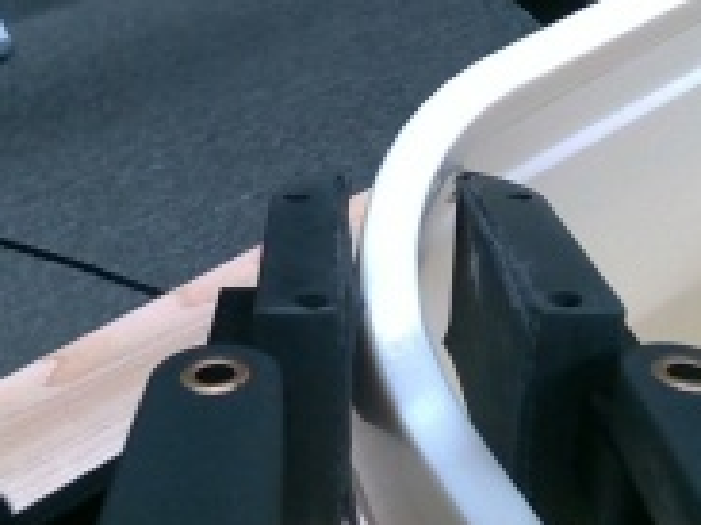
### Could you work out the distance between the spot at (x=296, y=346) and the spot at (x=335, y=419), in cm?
0.8 centimeters

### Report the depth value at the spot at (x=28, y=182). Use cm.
124.4 centimeters

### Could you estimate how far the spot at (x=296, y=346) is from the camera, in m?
0.079 meters

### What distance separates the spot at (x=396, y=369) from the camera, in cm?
9.0 centimeters

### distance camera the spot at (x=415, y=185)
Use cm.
10.8 centimeters

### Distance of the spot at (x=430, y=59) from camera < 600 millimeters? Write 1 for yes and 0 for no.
0

